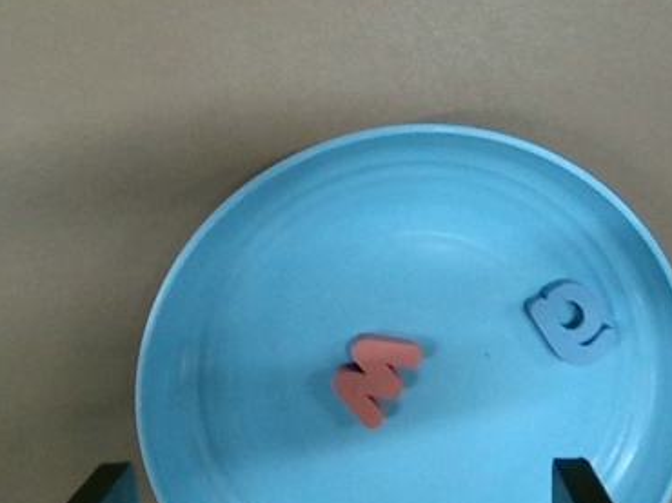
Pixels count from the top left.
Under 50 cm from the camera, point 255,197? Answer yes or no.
Yes.
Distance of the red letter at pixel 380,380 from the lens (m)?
About 0.258 m.
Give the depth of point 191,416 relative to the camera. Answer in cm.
About 26.2 cm.
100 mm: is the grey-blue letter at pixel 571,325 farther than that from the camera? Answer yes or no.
Yes.
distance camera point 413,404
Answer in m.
About 0.267 m.
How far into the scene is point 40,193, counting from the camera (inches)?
About 10.2 in.
